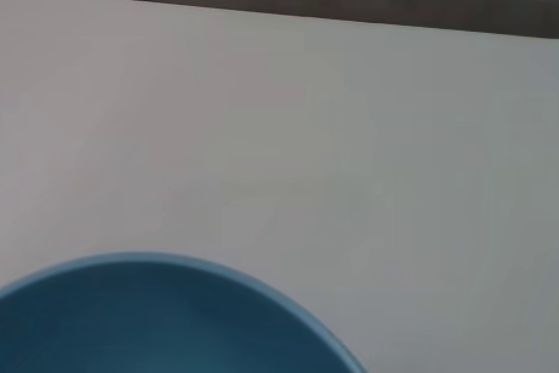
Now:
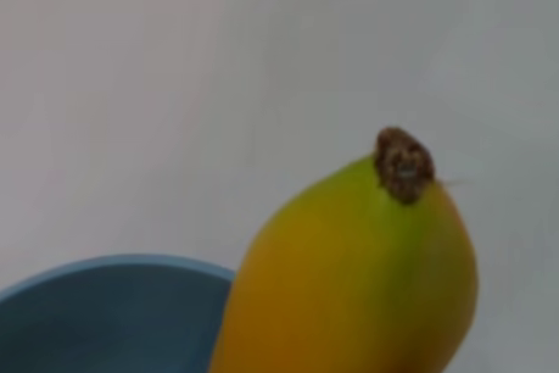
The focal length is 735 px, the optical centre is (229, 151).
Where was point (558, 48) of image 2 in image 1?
[319, 205]
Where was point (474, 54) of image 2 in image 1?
[257, 209]
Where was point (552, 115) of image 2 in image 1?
[309, 256]
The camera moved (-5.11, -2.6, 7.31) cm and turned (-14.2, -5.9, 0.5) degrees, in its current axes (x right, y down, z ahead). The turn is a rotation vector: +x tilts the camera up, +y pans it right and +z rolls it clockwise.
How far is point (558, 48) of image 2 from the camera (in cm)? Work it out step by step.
Match in image 1: (319, 205)
Lens distortion: small
With the camera's turn undone = (319, 205) rotated by (14.2, 5.9, -0.5) degrees = (399, 19)
Disparity in x = 399 - 558 = -159 px
Pixels from centre = 399 - 229 = 170 px
Depth = (focal length * move right - pixels from centre * move ahead) / disparity = (735 * (-5.11) - 170 * 7.31) / (-159) = (-3755.85 - 1242.7) / (-159) = -4998.55 / (-159) = 31.4 cm
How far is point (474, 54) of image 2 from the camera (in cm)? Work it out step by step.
Match in image 1: (257, 209)
Lens distortion: small
With the camera's turn undone = (257, 209) rotated by (14.2, 5.9, -0.5) degrees = (334, 24)
Disparity in x = 334 - 474 = -140 px
Pixels from centre = 334 - 229 = 105 px
Depth = (focal length * move right - pixels from centre * move ahead) / disparity = (735 * (-5.11) - 105 * 7.31) / (-140) = (-3755.85 - 767.55) / (-140) = -4523.4 / (-140) = 32.3 cm
